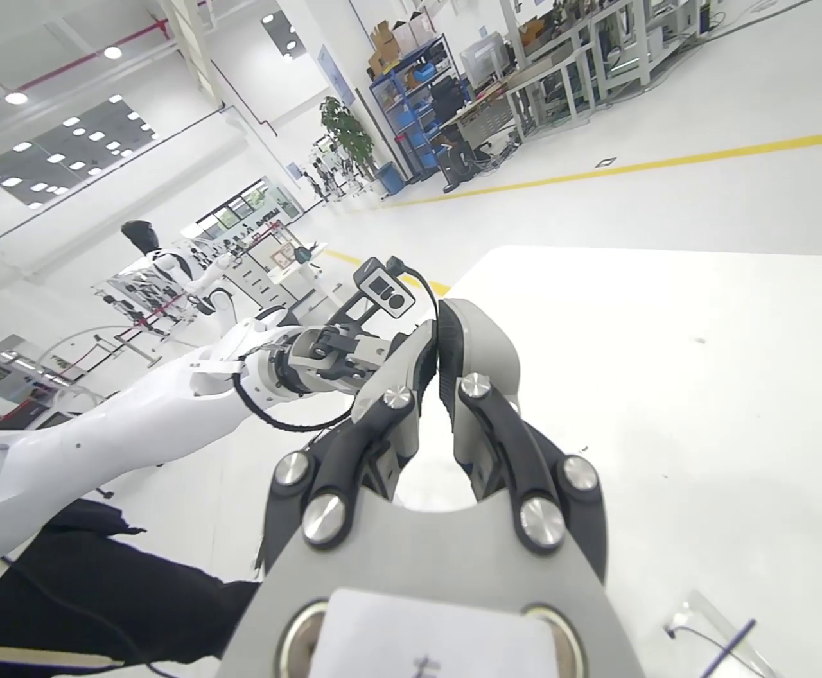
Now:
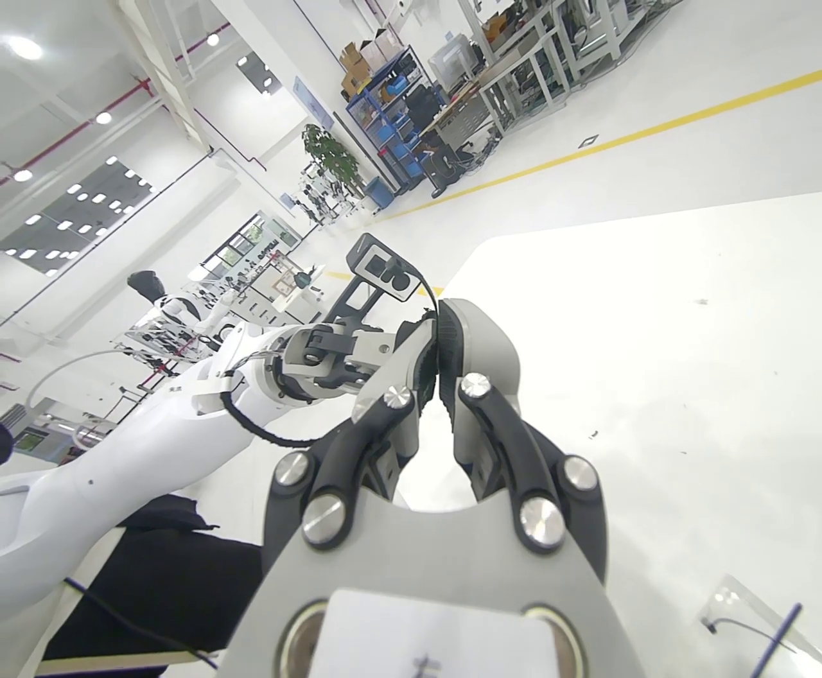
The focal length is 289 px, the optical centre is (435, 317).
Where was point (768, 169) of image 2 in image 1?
[771, 219]
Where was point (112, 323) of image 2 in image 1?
[95, 268]
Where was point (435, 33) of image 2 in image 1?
[469, 25]
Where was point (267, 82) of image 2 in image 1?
[290, 45]
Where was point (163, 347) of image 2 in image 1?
[146, 301]
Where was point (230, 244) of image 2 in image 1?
[229, 205]
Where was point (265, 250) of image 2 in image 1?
[265, 217]
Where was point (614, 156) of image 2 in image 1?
[628, 181]
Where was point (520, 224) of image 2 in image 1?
[527, 233]
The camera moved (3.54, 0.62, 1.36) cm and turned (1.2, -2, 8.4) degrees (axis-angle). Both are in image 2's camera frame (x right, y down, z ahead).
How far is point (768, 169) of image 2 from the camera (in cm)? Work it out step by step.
Match in image 1: (771, 219)
Lens distortion: small
Without the rotation = (771, 219) rotated by (-1.2, 2, -8.4) degrees = (774, 172)
Disparity in x = 774 - 768 = 6 px, too small to triangulate
Estimated depth ≈ 120.5 cm
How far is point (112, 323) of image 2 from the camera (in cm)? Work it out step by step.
Match in image 1: (95, 268)
Lens distortion: small
Without the rotation = (95, 268) rotated by (-1.2, 2, -8.4) degrees = (116, 323)
Disparity in x = 116 - 112 = 4 px, too small to triangulate
Estimated depth ≈ 457.8 cm
